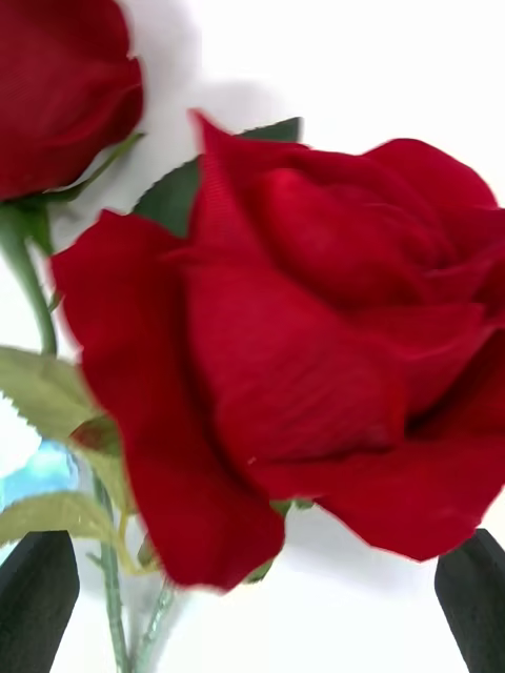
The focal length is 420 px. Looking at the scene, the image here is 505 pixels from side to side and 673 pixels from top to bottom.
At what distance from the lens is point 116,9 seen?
83 mm

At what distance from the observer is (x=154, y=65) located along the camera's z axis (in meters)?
0.111

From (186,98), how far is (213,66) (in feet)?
0.034

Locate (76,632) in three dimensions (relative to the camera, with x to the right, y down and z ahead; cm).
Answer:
(-9.5, 16.4, 22.7)

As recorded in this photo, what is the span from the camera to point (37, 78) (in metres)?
0.081

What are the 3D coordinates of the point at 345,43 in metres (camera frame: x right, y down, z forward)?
(0.023, -0.068, 0.095)

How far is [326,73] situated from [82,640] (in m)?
0.288

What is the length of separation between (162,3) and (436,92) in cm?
7.3

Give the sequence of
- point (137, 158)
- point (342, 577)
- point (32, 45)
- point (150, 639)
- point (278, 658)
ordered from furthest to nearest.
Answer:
point (150, 639) > point (278, 658) > point (342, 577) > point (137, 158) > point (32, 45)

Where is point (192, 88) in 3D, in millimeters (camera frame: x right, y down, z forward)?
(-15, -67, 110)

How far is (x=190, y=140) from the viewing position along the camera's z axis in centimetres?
11.5

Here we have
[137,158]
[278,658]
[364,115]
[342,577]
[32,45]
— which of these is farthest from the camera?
[278,658]

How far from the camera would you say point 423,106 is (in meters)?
0.093

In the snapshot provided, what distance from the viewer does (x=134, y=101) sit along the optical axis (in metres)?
0.109

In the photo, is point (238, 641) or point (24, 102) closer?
point (24, 102)

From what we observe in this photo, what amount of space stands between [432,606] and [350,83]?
161mm

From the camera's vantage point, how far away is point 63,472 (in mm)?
168

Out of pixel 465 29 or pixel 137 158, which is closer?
pixel 465 29

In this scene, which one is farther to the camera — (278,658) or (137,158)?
(278,658)

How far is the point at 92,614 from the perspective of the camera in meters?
0.214

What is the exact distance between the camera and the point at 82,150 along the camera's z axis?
99 millimetres

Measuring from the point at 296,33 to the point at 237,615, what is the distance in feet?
0.678
